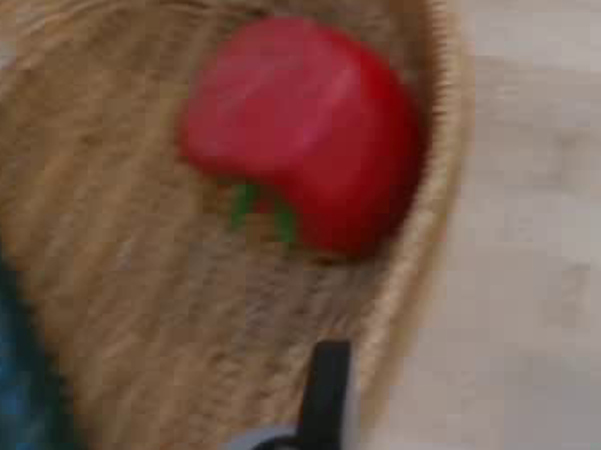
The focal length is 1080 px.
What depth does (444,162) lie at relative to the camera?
307mm

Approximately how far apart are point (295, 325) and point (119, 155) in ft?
0.34

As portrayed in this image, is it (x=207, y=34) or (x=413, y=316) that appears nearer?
(x=413, y=316)

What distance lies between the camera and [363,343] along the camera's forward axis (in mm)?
299

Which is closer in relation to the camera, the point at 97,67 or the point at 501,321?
the point at 501,321

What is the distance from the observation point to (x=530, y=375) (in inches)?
13.92

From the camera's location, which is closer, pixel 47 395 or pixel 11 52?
pixel 47 395

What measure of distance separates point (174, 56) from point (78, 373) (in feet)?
0.42

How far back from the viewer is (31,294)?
1.361 feet

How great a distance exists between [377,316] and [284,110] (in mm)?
73

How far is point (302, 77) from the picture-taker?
0.33 m

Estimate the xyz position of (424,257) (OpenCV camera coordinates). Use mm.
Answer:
(36, 10, 315)

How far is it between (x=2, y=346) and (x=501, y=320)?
0.531 ft

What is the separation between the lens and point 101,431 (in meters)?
0.39

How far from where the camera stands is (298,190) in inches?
13.18

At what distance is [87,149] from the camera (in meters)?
0.43

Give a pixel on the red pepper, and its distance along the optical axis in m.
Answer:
[298, 131], 0.328 m

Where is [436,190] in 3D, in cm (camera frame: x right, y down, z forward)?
(3.9, -1.0, 30.6)
